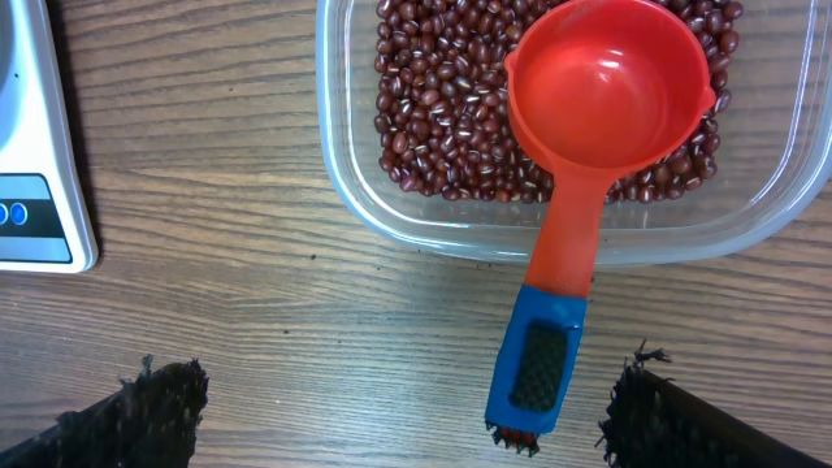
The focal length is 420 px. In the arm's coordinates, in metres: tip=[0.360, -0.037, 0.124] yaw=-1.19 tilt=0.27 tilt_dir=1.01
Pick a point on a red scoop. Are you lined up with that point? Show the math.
Red scoop: pixel (605, 90)
Spot straight below the gripper: (455, 247)
Error right in the picture ≈ 0.058 m
Error up in the picture ≈ 0.074 m
Picture right, in the arm's axes = (cos(yaw), sin(yaw)) = (cos(-1.19), sin(-1.19)) = (0.372, -0.928)
Picture up, in the arm's axes = (-sin(yaw), cos(yaw)) = (0.928, 0.372)
Move = error right * picture right + error up * picture up = 0.058 * (0.372, -0.928) + 0.074 * (0.928, 0.372) = (0.090, -0.026) m
New position = tip + move = (0.360, -0.037) + (0.090, -0.026) = (0.450, -0.063) m
Distance to move = sqrt(0.090^2 + (-0.026)^2) = 0.094 m
Lined up (within 0.02 m)? 0.094 >= 0.02, so no
